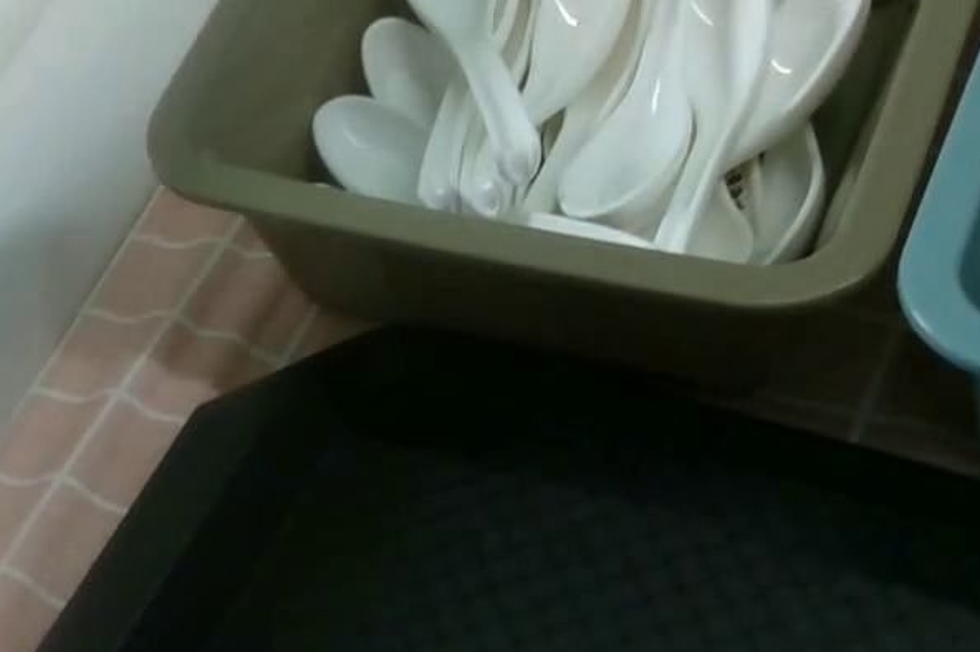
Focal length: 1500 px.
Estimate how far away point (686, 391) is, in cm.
49.0
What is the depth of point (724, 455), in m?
0.473
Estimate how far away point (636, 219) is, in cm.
49.0
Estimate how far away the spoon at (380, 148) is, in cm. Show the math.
Actual size ≈ 3.9 cm
Edges: (313, 136), (422, 157)
Apparent size = √((422 - 313)² + (157 - 136)²) = 111 px
Distance from the camera = focal length × actual size / apparent size = 1500 × 3.9 / 111 = 52.7 cm
